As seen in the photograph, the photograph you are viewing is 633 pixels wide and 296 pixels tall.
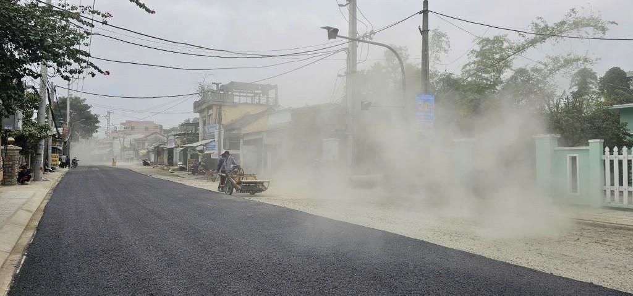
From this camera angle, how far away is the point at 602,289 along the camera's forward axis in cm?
376

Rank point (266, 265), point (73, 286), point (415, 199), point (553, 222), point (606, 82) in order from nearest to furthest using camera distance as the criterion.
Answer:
point (73, 286) < point (266, 265) < point (553, 222) < point (415, 199) < point (606, 82)

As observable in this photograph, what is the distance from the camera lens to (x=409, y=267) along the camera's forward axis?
14.4ft

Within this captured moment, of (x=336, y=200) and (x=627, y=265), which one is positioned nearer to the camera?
(x=627, y=265)

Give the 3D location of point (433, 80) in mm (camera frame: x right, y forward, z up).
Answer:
(7964, 26578, 4602)

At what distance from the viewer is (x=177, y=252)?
5039 mm

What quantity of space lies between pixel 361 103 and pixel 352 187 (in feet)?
10.8

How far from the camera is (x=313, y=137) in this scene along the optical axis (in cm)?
2175

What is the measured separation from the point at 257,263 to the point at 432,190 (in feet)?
27.9

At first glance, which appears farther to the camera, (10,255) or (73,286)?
(10,255)

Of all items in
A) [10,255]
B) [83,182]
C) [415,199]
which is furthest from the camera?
[83,182]

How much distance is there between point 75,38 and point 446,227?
7.39 m

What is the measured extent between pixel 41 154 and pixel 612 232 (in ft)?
77.5

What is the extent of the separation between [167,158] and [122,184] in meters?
34.9

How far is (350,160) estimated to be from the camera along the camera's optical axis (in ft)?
51.7

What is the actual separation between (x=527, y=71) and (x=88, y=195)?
25051 millimetres

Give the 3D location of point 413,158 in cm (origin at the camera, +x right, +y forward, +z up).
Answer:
(339, 1370, -36)

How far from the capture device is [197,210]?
9.25m

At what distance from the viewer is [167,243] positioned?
18.5 feet

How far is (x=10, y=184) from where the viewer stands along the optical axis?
655 inches

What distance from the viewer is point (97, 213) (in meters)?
8.76

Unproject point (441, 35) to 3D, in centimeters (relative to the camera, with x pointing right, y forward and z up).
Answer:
(917, 2877, 826)

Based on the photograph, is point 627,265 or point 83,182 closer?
point 627,265
